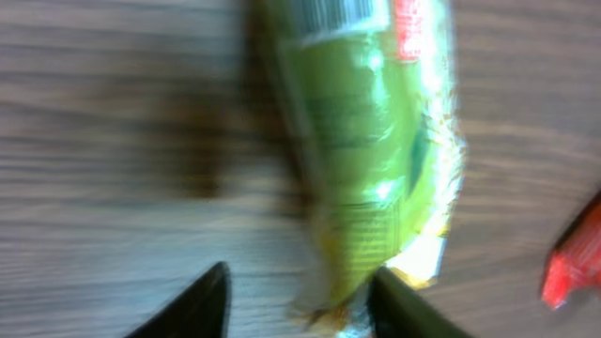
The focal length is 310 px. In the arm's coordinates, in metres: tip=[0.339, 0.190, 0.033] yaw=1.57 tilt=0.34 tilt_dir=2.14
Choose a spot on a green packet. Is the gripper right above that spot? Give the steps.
Green packet: at (362, 141)
Spot straight below the gripper: (271, 227)
Offset right in the picture ≈ 0.019 m
Offset up in the picture ≈ 0.042 m
Picture right, in the arm's axes = (cos(yaw), sin(yaw)) = (cos(1.57), sin(1.57)) = (0.001, 1.000)
Picture up, in the arm's axes = (-sin(yaw), cos(yaw)) = (-1.000, 0.001)
Move = offset right × picture right + offset up × picture up = 0.019 × (0.001, 1.000) + 0.042 × (-1.000, 0.001) = (-0.042, 0.019) m
Goal = tip + move = (0.339, 0.190) + (-0.042, 0.019) = (0.297, 0.209) m
Distance to move = √((-0.042)² + 0.019²) = 0.046 m
Lined up (within 0.02 m)? 0.046 ≥ 0.02, so no
